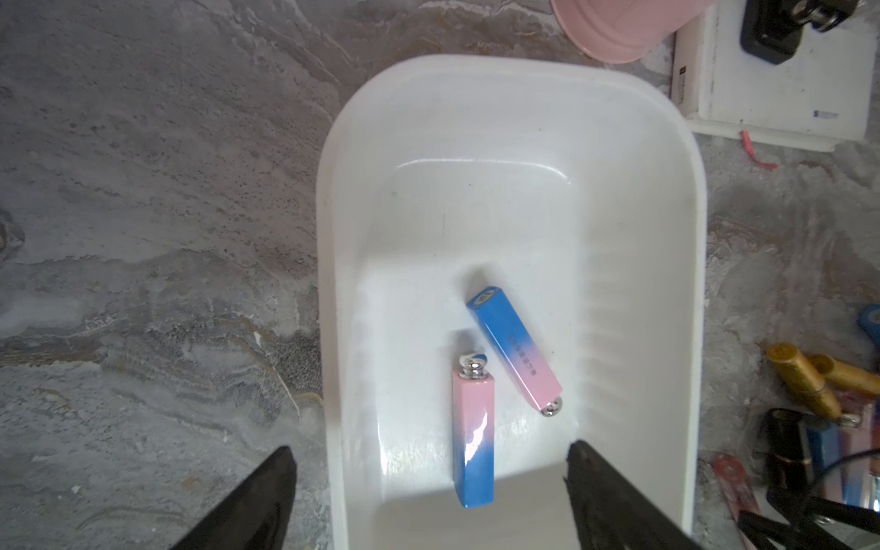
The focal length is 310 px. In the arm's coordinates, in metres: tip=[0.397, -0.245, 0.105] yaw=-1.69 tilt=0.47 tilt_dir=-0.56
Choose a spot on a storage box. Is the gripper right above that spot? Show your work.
Storage box: pixel (328, 239)
Going straight down, the gripper lands at: (401, 367)
Error right in the picture ≈ -0.032 m
Error up in the picture ≈ 0.064 m
Picture right, in the arm's axes = (cos(yaw), sin(yaw)) = (cos(-1.69), sin(-1.69)) = (-0.119, -0.993)
Picture up, in the arm's axes = (-sin(yaw), cos(yaw)) = (0.993, -0.119)
Move = error right × picture right + error up × picture up = -0.032 × (-0.119, -0.993) + 0.064 × (0.993, -0.119) = (0.067, 0.024) m
Target = tip + move = (0.397, -0.245) + (0.067, 0.024) = (0.464, -0.221) m
Length of the move = √(0.067² + 0.024²) = 0.071 m
Lined up (within 0.02 m)? 0.071 ≥ 0.02, so no
